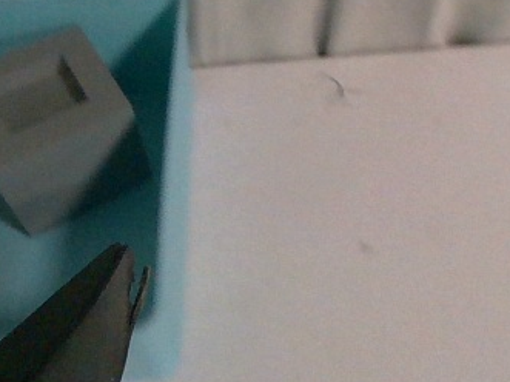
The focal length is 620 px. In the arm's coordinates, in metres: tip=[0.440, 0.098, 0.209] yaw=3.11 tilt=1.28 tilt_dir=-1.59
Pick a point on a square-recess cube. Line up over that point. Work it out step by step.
Square-recess cube: pixel (48, 117)
Going straight down, the gripper lands: below the image
Gap right in the image ~ -0.167 m
Gap up in the image ~ 0.198 m
Image right, in the arm's axes = (cos(yaw), sin(yaw)) = (cos(3.11), sin(3.11)) = (-1.000, 0.032)
Image up, in the arm's axes = (-sin(yaw), cos(yaw)) = (-0.032, -1.000)
Move = gap right * image right + gap up * image up = -0.167 * (-1.000, 0.032) + 0.198 * (-0.032, -1.000) = (0.161, -0.203) m
Target = tip + move = (0.440, 0.098) + (0.161, -0.203) = (0.601, -0.105) m
Distance to move = sqrt(0.161**2 + (-0.203)**2) = 0.259 m
Lined up before moving (within 0.02 m)? 0.259 >= 0.02, so no
